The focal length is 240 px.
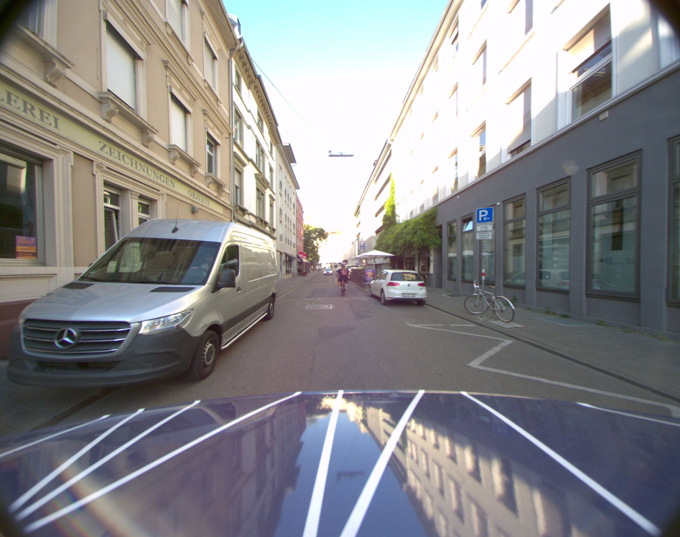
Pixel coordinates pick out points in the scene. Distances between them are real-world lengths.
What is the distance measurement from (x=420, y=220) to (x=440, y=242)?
6.12ft

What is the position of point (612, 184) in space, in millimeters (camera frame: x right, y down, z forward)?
(7630, -2440, 6705)

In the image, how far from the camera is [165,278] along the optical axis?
460 centimetres

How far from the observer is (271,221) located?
74.5 feet

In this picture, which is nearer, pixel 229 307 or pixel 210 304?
pixel 210 304

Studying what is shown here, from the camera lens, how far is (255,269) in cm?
592

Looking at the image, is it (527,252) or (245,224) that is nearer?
(527,252)

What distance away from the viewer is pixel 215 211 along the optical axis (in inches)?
445

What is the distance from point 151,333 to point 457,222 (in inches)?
502

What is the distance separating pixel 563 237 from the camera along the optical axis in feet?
24.0

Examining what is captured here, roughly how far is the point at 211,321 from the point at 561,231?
971 cm

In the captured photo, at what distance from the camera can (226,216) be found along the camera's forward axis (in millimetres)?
12448

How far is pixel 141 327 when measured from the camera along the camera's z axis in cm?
270

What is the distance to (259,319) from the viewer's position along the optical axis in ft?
20.7

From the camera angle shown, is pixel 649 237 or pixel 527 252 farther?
pixel 527 252

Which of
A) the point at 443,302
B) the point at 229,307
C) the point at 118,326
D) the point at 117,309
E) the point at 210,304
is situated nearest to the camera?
the point at 118,326

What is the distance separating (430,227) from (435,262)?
7.08 feet

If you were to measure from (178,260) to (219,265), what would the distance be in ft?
4.62

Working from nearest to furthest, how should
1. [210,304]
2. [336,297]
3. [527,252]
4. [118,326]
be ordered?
[118,326] < [210,304] < [527,252] < [336,297]

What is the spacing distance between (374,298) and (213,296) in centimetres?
929

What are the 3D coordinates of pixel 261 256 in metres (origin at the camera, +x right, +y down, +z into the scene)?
(-2.18, -0.41, 6.53)

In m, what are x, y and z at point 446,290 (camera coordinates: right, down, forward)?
(5.85, 1.08, 13.34)

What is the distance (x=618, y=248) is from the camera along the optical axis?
7.03 meters
